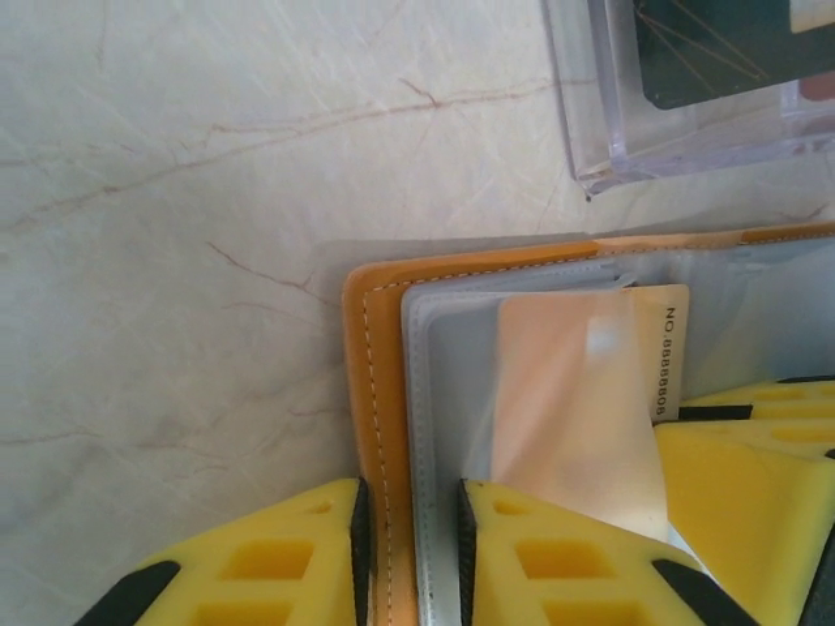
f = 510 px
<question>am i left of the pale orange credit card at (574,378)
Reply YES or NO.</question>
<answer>YES.</answer>
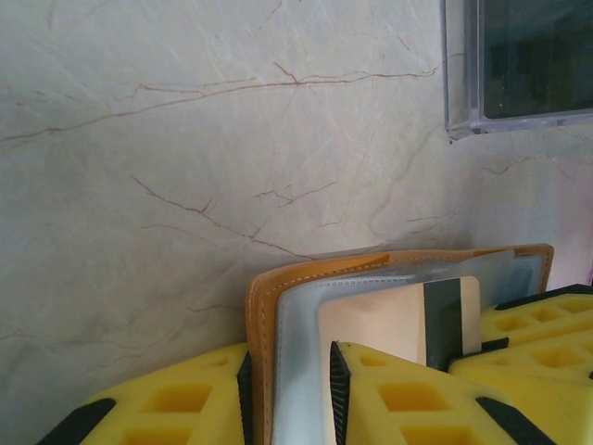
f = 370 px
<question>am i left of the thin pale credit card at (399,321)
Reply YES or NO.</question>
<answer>YES.</answer>
